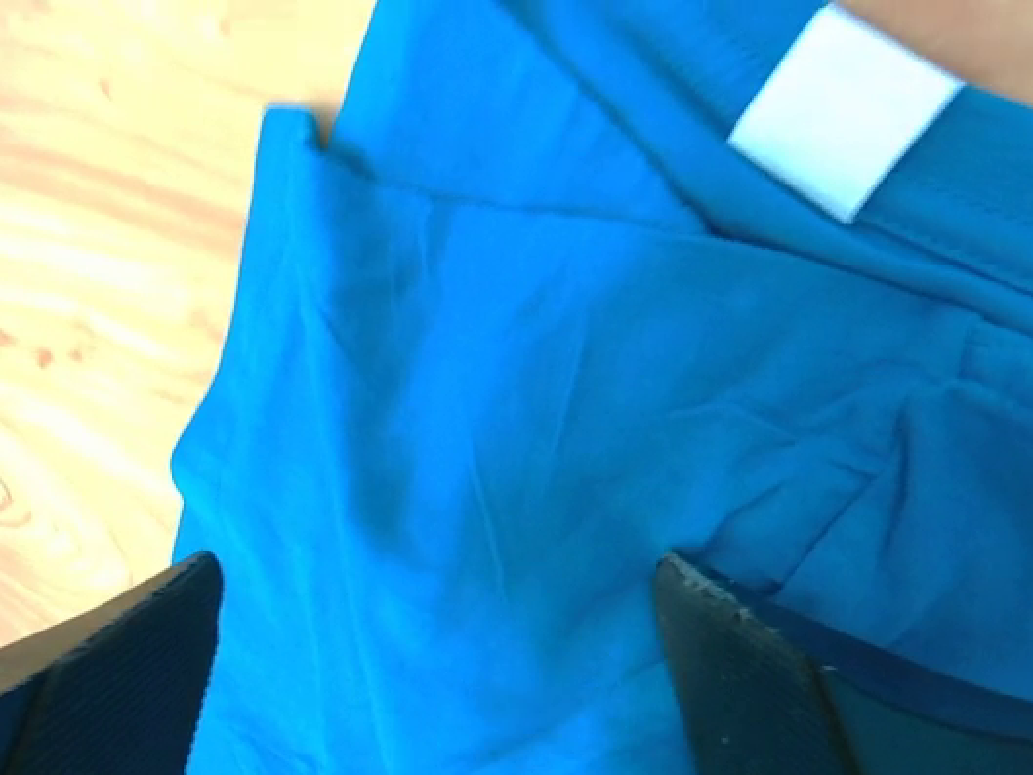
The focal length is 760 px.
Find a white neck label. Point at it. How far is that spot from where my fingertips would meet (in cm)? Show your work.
Where the fingertips would meet: pixel (438, 568), depth ≈ 14.9 cm
White neck label: pixel (850, 98), depth ≈ 12.1 cm
Forward = object depth - fingertip depth = 12.1 - 14.9 = -2.8 cm
Right of the fingertips ≈ 6.7 cm
Down from the fingertips ≈ -8.0 cm
Distance = √(forward² + right² + down²) = √((-2.8)² + 6.7² + (-8.0)²) = 10.8 cm
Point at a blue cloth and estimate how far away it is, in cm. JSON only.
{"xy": [545, 350], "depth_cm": 15.9}
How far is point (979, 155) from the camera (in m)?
0.114
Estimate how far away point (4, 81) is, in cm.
27.0
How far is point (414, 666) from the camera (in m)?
0.184
